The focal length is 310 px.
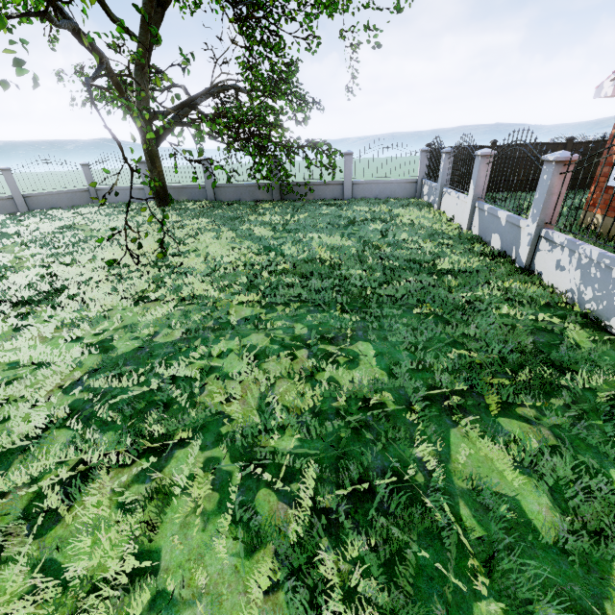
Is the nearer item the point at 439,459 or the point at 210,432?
the point at 439,459

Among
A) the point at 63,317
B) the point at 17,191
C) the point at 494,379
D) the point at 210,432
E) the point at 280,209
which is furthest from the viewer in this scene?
the point at 17,191

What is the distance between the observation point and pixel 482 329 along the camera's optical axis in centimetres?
468

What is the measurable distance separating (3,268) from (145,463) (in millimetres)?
9028

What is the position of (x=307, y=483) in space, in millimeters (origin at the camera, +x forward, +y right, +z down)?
(2707, -4, 1552)

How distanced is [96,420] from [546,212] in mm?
8258

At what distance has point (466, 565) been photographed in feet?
7.34

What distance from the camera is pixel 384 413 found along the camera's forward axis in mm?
3344

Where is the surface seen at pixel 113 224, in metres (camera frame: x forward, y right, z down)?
(12.39, -7.80, -3.35)

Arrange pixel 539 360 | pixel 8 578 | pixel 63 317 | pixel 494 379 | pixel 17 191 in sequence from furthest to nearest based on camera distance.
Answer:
pixel 17 191 → pixel 63 317 → pixel 539 360 → pixel 494 379 → pixel 8 578

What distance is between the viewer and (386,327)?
501 cm

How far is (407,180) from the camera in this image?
50.1ft

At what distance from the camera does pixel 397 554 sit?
230 centimetres

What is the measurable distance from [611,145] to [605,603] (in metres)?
5.83

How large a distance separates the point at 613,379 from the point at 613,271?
186 centimetres

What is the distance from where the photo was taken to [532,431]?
294cm

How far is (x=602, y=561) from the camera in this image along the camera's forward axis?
2213 millimetres

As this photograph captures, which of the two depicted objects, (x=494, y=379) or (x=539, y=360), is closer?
(x=494, y=379)

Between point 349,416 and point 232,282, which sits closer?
point 349,416

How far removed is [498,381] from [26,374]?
6.27 meters

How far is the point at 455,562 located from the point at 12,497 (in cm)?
386

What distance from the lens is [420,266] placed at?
24.3 ft

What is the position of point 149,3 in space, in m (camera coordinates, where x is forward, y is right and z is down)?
(12.27, -6.31, -12.14)
